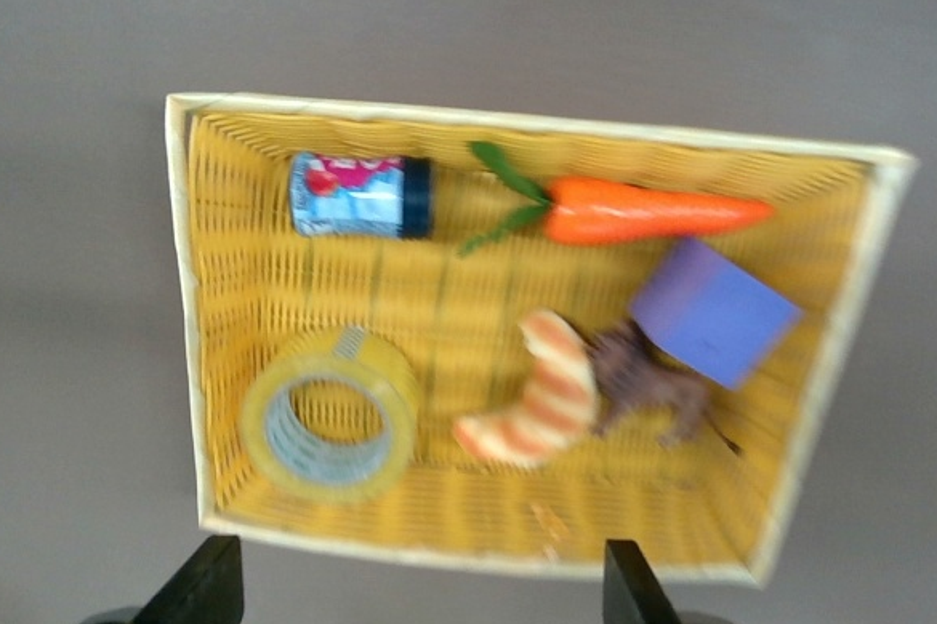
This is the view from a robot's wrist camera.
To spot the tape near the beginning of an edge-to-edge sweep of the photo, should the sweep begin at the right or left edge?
left

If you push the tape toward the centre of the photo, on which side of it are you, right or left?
left

